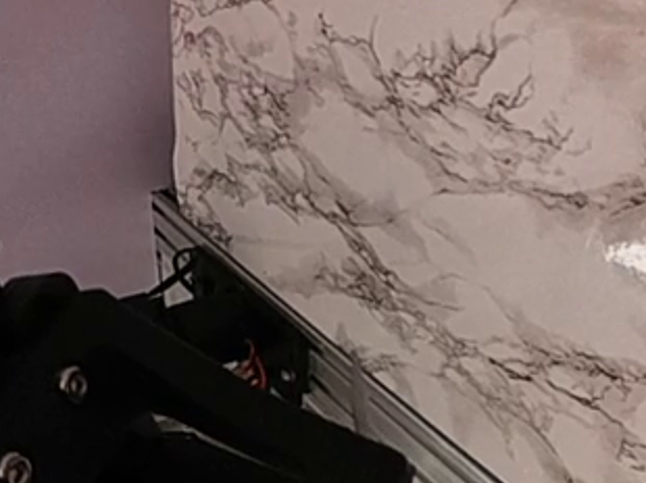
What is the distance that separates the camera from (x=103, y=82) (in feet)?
2.254

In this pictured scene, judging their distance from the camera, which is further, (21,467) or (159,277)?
(159,277)

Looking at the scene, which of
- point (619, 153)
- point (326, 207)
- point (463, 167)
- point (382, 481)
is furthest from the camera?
point (326, 207)

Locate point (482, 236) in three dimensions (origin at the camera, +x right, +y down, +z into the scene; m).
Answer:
(0.080, -0.003, 0.355)

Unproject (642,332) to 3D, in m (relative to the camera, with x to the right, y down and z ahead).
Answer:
(0.135, 0.036, 0.282)

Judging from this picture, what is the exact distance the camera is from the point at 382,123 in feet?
1.324

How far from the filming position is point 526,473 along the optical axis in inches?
14.31

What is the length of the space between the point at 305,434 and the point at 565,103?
22.9cm

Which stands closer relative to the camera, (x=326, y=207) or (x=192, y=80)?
(x=326, y=207)

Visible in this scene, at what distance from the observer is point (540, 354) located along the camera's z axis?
33.8 cm

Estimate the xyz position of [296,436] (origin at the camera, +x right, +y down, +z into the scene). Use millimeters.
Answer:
(-4, 31, 111)

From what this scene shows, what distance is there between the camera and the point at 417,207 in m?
0.395

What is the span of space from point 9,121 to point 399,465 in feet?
2.123

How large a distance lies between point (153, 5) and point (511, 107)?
0.475 metres

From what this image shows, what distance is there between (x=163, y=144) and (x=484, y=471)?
19.83 inches

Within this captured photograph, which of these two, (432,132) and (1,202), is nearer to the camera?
(432,132)

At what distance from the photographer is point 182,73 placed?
631 millimetres

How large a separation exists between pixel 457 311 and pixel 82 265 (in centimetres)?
49.7

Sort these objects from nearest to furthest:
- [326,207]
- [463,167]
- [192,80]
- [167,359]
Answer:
1. [167,359]
2. [463,167]
3. [326,207]
4. [192,80]

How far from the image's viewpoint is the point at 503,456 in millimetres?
377

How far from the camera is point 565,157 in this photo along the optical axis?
0.982 ft

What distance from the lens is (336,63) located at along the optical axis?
1.406 feet

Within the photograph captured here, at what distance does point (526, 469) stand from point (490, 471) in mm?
31
